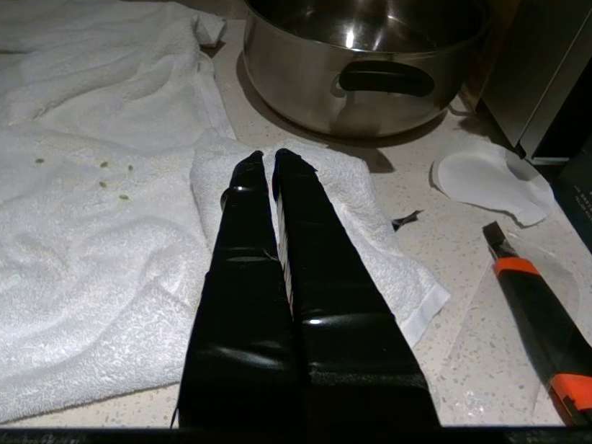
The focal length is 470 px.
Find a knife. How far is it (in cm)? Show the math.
Position in the image: (588, 394)
Edge pixels: (526, 349), (573, 320)
Size in pixels = √((573 - 526)² + (349 - 320)²) = 55 px
True size ≈ 3.6 cm
Depth = focal length × true size / size in pixels = 470 × 3.6 / 55 = 30.8 cm
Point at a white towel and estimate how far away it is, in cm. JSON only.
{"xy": [9, 316], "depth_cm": 32.1}
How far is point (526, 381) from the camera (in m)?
0.306
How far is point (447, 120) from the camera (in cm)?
50.9
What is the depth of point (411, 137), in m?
0.484
